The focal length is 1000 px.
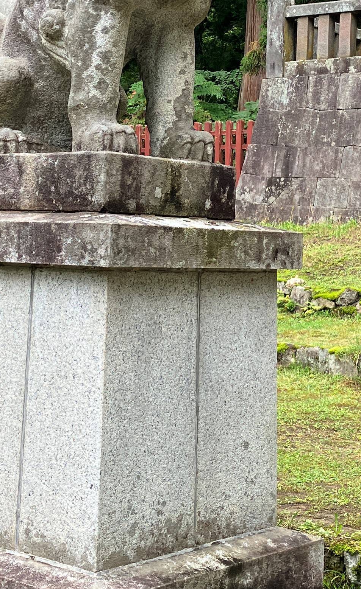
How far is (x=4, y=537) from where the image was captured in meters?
2.50

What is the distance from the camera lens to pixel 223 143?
498 inches

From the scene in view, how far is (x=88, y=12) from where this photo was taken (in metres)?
2.78

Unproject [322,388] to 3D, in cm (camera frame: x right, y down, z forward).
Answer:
(88, 59, 645)

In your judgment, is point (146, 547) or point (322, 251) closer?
point (146, 547)

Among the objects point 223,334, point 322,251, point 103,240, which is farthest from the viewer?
point 322,251

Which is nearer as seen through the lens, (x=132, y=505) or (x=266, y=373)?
(x=132, y=505)

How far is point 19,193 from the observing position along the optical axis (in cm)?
264

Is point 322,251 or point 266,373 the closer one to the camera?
point 266,373

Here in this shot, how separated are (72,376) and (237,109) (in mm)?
13765

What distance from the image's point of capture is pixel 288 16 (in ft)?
37.3

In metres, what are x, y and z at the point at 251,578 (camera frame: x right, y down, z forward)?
(0.18, 0.73, 2.66)

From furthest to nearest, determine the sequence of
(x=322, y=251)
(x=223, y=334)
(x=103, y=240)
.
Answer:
(x=322, y=251), (x=223, y=334), (x=103, y=240)

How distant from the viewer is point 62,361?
7.80 feet

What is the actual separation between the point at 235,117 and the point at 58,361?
43.4 ft

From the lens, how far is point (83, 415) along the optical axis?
233 cm

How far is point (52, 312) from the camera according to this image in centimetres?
241

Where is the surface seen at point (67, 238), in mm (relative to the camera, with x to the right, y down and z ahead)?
(-263, -132, 2318)

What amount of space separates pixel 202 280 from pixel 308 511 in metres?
1.70

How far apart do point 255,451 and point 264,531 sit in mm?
227

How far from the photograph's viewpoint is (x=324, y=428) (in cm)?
553

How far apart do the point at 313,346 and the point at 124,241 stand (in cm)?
476

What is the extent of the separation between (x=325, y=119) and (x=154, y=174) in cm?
869
